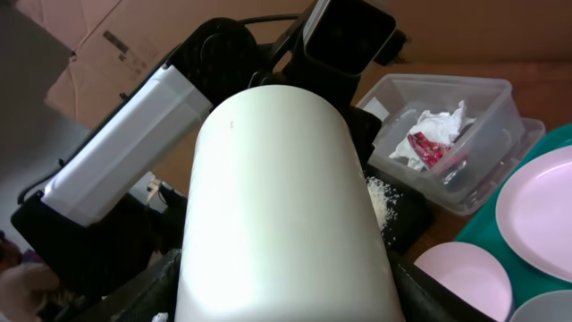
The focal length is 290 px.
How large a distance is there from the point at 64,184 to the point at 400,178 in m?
0.496

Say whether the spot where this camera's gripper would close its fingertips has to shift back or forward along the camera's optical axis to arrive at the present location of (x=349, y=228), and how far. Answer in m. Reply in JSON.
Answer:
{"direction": "back", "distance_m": 0.019}

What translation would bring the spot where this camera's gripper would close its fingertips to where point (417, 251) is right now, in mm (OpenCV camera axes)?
(214, 111, 364)

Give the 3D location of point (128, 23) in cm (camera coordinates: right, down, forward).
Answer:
(-37.6, -33.0, 69.8)

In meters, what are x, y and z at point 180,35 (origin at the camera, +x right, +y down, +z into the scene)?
(-0.260, -0.313, 0.727)

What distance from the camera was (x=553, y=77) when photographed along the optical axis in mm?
478

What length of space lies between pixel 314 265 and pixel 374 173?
2.013 ft

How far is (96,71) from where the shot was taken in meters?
0.717

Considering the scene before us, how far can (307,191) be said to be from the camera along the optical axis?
0.077m

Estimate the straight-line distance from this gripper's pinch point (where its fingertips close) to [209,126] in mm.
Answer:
54

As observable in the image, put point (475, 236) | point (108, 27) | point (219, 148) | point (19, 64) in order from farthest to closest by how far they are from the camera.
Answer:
point (19, 64) > point (108, 27) > point (475, 236) > point (219, 148)

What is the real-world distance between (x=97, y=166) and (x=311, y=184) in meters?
0.244

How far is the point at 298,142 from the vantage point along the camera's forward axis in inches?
3.45

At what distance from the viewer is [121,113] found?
24.4 centimetres

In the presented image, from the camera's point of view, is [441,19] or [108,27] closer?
[441,19]

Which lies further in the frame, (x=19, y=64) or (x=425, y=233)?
(x=19, y=64)

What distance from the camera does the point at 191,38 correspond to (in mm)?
220

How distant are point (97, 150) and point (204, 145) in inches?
7.86

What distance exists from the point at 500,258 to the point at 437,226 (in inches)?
3.89

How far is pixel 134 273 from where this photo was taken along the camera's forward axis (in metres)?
0.298

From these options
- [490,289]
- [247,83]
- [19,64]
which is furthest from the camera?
[19,64]

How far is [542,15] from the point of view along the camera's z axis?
455 millimetres

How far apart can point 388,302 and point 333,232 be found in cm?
2.1

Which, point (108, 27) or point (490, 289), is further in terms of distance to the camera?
point (108, 27)

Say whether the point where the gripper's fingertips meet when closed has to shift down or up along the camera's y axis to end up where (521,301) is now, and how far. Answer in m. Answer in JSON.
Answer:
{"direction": "down", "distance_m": 0.127}

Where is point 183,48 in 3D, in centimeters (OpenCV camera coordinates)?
(-7.7, -8.5, 22.2)

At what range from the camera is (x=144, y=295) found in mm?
67
